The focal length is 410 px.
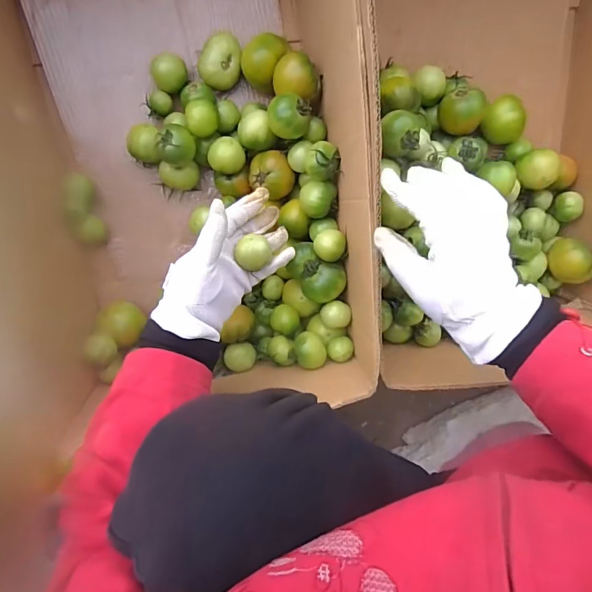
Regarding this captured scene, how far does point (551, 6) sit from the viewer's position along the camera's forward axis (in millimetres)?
508

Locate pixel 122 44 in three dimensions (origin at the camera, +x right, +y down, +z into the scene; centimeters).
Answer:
(-20.8, -30.2, 49.1)

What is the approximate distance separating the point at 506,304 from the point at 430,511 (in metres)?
0.182

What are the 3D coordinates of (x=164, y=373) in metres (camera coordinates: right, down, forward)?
(-0.116, 0.068, 0.361)

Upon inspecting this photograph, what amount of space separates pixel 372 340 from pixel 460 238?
13.8 cm

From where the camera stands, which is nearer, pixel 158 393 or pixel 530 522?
pixel 530 522

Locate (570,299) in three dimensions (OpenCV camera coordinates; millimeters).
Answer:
(397, 5, 591)

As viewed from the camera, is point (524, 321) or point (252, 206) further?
point (252, 206)

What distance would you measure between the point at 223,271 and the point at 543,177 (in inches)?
16.45

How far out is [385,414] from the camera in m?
0.627

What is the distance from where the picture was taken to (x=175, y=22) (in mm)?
502

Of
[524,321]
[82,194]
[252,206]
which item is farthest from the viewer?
[82,194]

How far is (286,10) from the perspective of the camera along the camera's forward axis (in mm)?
510

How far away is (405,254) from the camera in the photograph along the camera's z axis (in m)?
0.338

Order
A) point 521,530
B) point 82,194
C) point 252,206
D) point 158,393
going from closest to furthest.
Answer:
1. point 521,530
2. point 158,393
3. point 252,206
4. point 82,194

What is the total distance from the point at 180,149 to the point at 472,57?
1.321 ft

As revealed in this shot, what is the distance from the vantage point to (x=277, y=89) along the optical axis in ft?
1.541

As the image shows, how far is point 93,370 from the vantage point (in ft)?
1.587

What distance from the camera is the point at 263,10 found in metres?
0.504

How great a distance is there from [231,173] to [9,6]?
25.7 centimetres

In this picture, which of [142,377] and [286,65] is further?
[286,65]

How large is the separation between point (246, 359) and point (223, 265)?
0.171m

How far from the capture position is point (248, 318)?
525 millimetres
